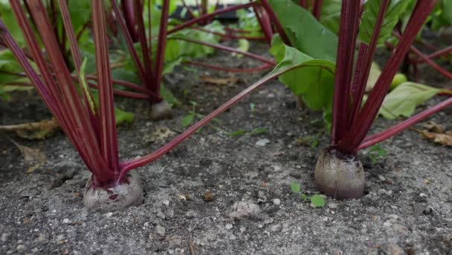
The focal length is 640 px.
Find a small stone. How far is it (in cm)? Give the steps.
Position in the image: (244, 210)
Opposite edges: (229, 214), (260, 209)
Span in pixels = √((260 - 229)² + (214 - 209)²) = 31 px
Actual span ≈ 3.2 cm
Depth = focal length · actual span / span in pixels = 640 · 3.2 / 31 = 66.1 cm
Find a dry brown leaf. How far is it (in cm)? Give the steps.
Position in the image: (220, 80)
Opposite edges: (201, 79), (238, 81)
Span in pixels = √((238 - 201)² + (81 - 79)²) = 37 px
Actual span ≈ 6.1 cm
Depth = focal length · actual span / span in pixels = 640 · 6.1 / 37 = 105.5 cm
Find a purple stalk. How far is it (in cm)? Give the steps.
Position in the image: (196, 126)
Opposite edges: (120, 175), (302, 66)
Span in pixels = √((302 - 120)² + (175 - 66)²) = 212 px
Actual span ≈ 21.4 cm
Depth = focal length · actual span / span in pixels = 640 · 21.4 / 212 = 64.6 cm
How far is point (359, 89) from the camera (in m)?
0.637
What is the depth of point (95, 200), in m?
0.646
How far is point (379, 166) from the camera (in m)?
0.736
